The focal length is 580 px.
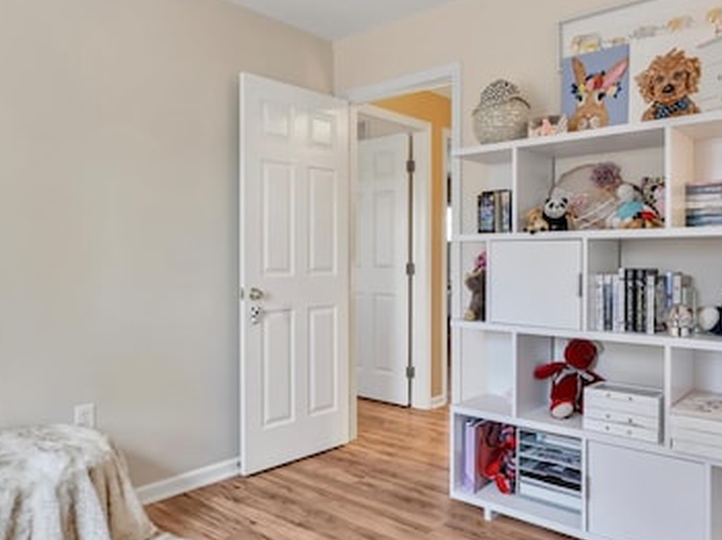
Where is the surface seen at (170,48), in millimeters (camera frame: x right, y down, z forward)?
(-888, -1028, 2686)

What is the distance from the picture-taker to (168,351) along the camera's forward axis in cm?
270

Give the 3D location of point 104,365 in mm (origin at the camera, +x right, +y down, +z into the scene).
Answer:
(-1098, 408, 2469)

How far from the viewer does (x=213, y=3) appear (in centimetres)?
284

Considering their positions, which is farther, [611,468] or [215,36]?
[215,36]

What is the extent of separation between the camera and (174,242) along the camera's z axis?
2721 mm

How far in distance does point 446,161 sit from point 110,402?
9.86ft

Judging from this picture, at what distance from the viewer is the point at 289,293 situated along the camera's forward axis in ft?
10.0

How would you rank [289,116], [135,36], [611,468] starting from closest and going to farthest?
[611,468] → [135,36] → [289,116]

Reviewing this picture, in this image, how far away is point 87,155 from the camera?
240 cm

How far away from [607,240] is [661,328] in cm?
39

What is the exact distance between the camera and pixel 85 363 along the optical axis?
7.90ft

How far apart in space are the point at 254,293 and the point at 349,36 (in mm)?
1621

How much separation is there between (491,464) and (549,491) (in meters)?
0.30

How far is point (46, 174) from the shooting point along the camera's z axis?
7.50 feet

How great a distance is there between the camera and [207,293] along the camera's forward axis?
9.37ft

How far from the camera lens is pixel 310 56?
3.35 meters

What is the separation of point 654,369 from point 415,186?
7.86 ft

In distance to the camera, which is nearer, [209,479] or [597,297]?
[597,297]

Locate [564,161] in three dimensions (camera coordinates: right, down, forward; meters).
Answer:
(0.87, -0.47, 2.55)

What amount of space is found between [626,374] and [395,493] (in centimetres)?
116

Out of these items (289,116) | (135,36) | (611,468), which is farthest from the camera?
(289,116)

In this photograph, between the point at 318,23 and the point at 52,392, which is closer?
the point at 52,392
